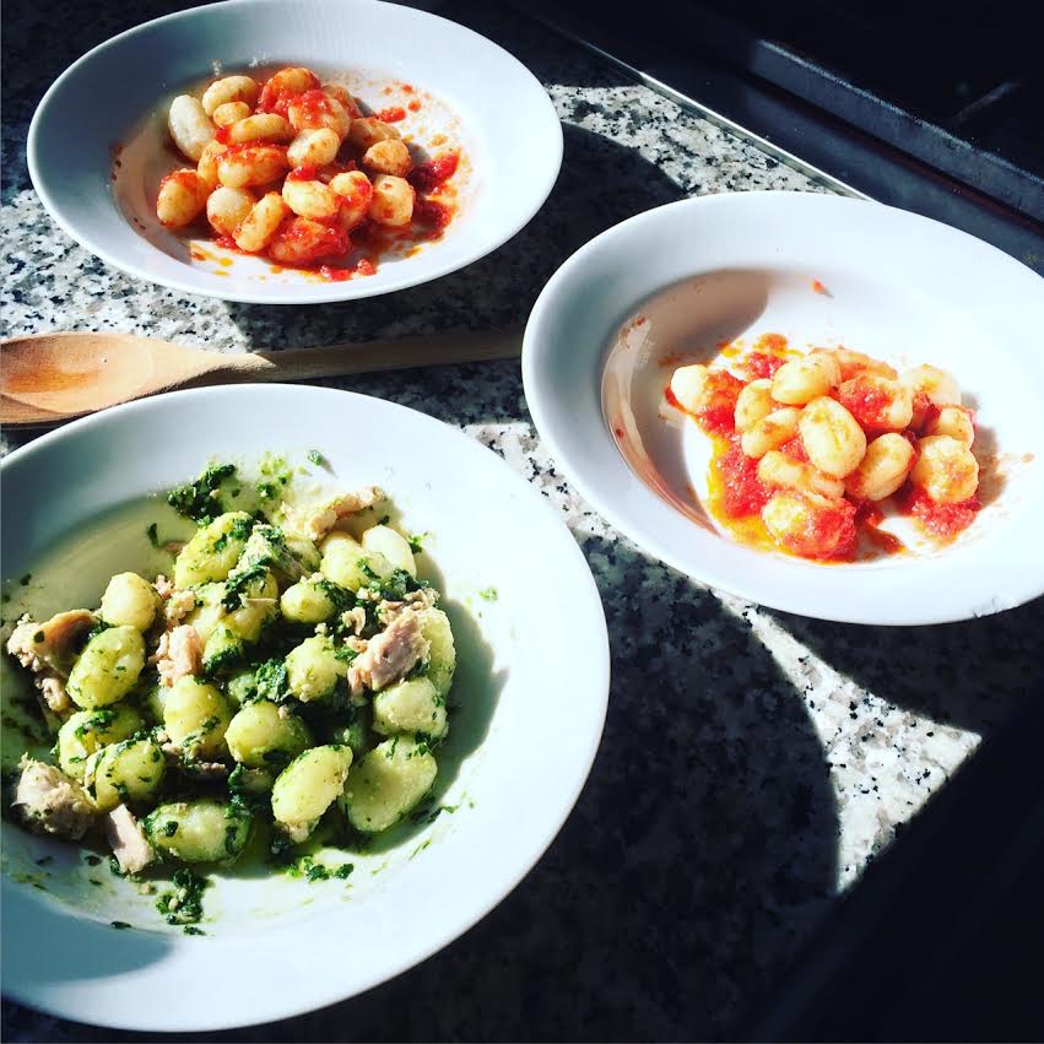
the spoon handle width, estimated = 13 mm
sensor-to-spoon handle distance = 591 mm
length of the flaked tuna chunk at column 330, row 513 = 38 mm
